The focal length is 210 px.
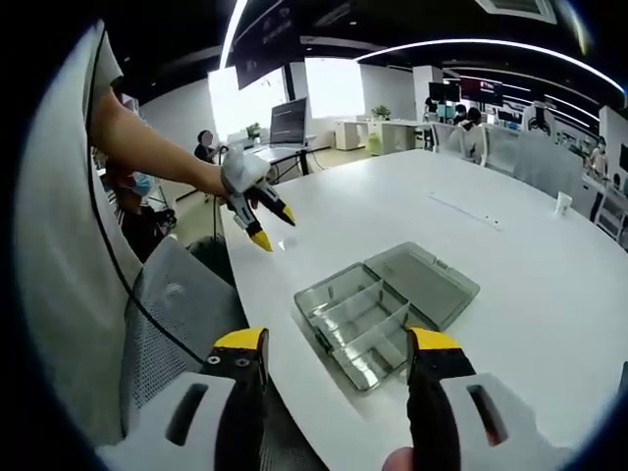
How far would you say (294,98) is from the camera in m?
0.855

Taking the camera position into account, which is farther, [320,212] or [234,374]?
[320,212]

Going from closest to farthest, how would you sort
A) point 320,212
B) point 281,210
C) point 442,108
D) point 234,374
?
1. point 234,374
2. point 281,210
3. point 320,212
4. point 442,108

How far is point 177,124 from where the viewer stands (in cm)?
277.4

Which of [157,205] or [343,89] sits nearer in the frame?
[157,205]

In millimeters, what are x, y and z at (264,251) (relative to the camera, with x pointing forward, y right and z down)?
(452, -148, 28)

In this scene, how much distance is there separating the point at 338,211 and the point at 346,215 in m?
0.034

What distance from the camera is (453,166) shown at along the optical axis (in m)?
0.837

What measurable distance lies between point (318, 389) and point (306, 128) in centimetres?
92.5

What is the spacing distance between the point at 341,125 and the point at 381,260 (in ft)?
15.791

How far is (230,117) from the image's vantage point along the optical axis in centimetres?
325.4

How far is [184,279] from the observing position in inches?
10.25

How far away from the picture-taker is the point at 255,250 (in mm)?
460

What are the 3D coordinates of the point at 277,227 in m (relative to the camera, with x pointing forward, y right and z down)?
(0.538, -0.140, -0.032)

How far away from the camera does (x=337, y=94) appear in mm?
4092

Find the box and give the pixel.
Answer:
(358, 322)

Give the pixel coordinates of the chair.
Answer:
(172, 324)

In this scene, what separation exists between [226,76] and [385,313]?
4685 millimetres

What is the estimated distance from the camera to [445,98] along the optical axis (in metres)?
2.750

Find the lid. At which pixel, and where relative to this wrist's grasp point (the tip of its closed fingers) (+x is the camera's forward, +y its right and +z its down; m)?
(427, 283), offset (0.166, 0.140, 0.013)
